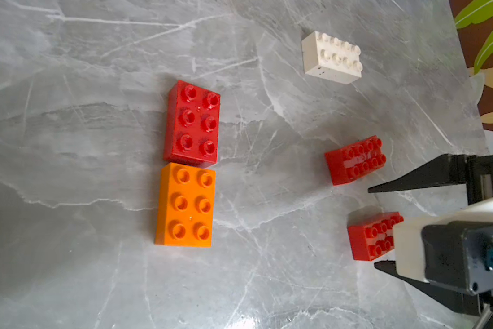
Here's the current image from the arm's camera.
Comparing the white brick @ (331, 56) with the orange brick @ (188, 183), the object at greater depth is the white brick.
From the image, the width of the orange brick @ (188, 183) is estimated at 3.4 centimetres.
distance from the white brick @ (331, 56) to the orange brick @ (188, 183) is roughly 19.5 centimetres
